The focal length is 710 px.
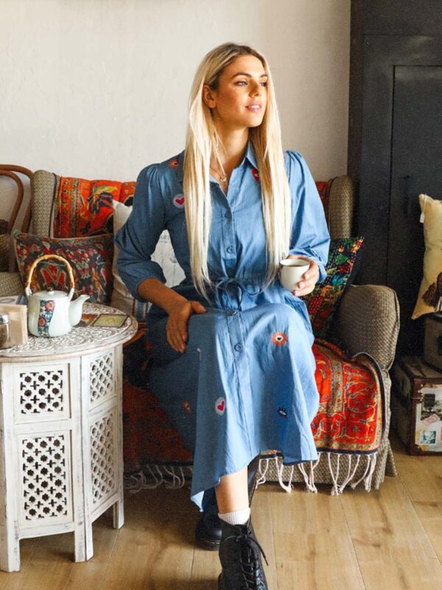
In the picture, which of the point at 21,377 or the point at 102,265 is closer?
the point at 21,377

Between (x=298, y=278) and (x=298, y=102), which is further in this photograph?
(x=298, y=102)

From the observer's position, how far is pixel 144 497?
2088mm

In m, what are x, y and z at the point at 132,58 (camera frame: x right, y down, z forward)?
(-0.35, -0.92, 2.75)

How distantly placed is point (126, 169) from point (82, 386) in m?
1.38

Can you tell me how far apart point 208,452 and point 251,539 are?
21cm

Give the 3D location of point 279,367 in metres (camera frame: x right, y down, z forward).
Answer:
(0.14, 0.17, 1.67)

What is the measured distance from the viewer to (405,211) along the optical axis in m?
2.62

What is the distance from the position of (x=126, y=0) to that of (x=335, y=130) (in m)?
0.95

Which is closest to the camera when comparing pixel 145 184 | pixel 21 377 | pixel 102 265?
pixel 21 377

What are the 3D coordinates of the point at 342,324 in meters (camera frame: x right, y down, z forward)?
(0.39, 0.09, 2.28)

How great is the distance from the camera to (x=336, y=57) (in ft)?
9.03

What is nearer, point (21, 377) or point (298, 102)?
point (21, 377)

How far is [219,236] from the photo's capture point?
72.9 inches

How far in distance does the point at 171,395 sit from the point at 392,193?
1227mm

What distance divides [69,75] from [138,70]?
27cm

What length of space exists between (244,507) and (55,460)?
459 millimetres

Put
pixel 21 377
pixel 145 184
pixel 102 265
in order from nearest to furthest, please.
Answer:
pixel 21 377 → pixel 145 184 → pixel 102 265

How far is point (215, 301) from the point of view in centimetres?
187

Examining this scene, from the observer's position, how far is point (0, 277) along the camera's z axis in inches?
95.5

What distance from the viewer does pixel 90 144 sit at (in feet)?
9.23

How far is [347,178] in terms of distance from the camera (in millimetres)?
2635

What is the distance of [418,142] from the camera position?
2580 mm
